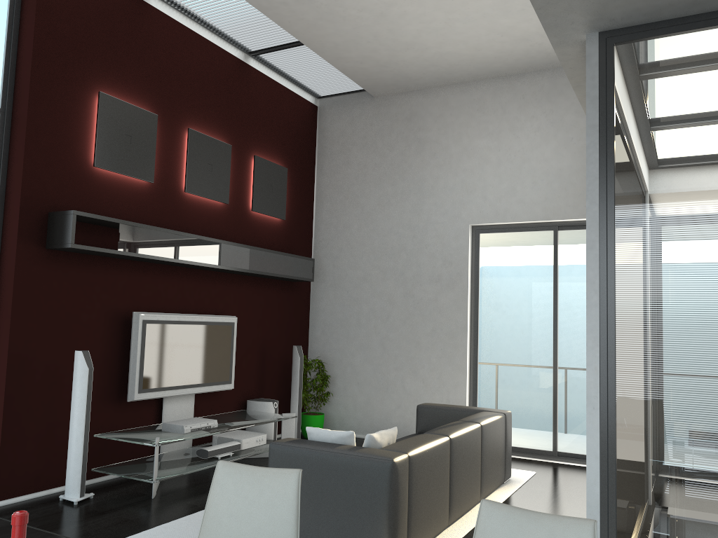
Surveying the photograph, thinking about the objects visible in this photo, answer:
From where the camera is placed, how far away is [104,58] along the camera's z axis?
5591 millimetres

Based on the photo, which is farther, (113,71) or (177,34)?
(177,34)

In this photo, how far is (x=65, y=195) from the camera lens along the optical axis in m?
5.22

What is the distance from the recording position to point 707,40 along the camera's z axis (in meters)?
2.41

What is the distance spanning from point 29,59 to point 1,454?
311 centimetres

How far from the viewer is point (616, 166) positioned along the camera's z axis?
2530 millimetres

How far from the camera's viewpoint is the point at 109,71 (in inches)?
222

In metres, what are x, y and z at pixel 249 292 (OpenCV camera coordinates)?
(-1.30, 0.28, 7.37)

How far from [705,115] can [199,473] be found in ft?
16.8

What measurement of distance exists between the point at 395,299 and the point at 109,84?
412cm

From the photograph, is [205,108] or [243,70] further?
[243,70]

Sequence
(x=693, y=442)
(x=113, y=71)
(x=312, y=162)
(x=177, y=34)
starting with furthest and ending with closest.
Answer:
(x=312, y=162) > (x=177, y=34) > (x=113, y=71) > (x=693, y=442)

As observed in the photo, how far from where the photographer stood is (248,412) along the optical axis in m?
6.91

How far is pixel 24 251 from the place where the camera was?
4.89m

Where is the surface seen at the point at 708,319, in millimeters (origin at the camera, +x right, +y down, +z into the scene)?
(1307, 187, 2325)

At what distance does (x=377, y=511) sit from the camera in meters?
3.65

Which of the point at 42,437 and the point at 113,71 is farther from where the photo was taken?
the point at 113,71

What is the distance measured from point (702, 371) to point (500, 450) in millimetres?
3558

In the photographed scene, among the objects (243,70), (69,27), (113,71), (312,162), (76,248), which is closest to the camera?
(76,248)

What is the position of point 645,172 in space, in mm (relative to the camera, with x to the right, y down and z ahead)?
(1140, -384, 2475)

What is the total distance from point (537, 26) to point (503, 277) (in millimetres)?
2799

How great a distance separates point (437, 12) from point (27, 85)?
372 cm

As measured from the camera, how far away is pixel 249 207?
7.41 metres
